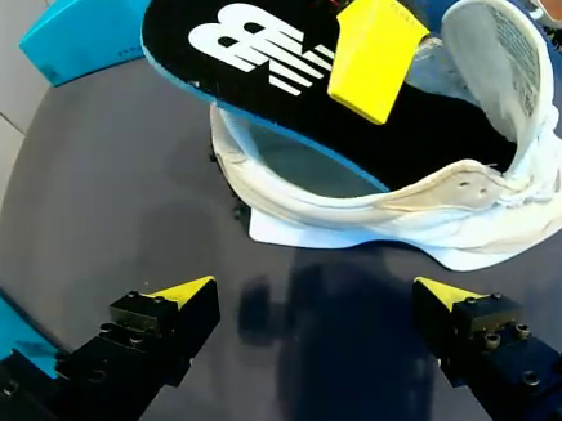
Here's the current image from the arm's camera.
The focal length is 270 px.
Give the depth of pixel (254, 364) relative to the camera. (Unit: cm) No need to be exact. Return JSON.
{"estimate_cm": 18}
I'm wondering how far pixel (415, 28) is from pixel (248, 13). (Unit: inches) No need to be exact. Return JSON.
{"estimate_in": 2}
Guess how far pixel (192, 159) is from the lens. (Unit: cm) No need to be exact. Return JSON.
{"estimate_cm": 24}
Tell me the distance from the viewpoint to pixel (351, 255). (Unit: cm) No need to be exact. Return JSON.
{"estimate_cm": 19}
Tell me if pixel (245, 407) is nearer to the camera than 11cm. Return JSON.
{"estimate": false}
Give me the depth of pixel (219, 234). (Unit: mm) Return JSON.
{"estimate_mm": 216}
